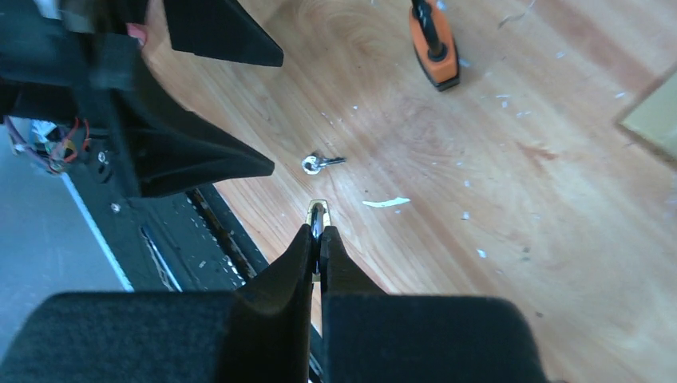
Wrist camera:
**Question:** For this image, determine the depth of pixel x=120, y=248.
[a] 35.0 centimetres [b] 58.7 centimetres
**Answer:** [a]

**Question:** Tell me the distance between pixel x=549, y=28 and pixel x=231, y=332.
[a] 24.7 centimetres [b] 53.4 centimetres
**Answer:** [a]

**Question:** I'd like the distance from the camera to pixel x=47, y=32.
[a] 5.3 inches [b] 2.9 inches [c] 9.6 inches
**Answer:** [a]

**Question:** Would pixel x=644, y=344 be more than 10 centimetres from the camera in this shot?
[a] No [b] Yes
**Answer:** [b]

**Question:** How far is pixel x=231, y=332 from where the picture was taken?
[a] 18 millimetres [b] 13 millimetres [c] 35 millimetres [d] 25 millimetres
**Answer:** [c]

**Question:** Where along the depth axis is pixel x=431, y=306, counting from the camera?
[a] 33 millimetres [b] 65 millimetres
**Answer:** [a]

